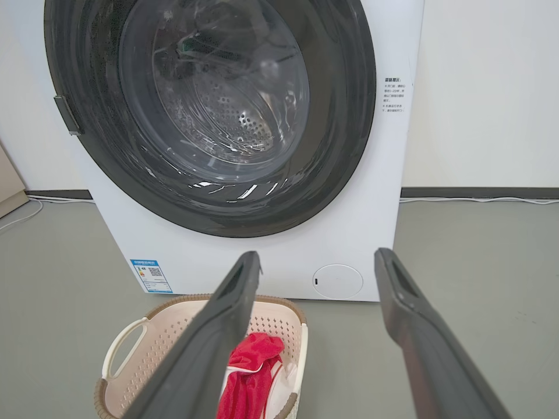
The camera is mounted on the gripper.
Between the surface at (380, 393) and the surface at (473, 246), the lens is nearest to the surface at (380, 393).
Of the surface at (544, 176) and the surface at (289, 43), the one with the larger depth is the surface at (544, 176).
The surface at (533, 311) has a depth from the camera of 22.8 in.
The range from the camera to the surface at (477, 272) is 27.3 in.
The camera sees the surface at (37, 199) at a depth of 57.4 in.
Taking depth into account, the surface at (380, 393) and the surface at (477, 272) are 16.6 in apart.
